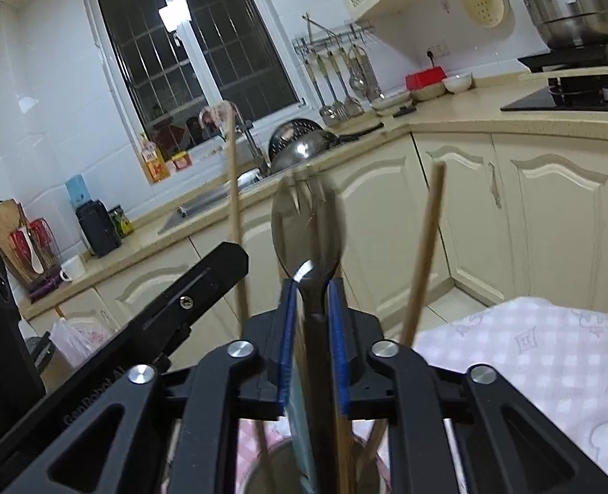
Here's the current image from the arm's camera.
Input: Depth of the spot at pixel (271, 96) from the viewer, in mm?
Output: around 1537 millimetres
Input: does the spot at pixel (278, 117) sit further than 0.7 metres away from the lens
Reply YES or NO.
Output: YES
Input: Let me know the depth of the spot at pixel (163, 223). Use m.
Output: around 1.242 metres
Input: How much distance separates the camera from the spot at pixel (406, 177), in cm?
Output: around 112.6 centimetres
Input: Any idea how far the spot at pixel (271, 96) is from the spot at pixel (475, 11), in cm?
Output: around 110.6 centimetres
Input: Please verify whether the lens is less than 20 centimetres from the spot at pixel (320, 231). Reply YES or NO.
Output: YES
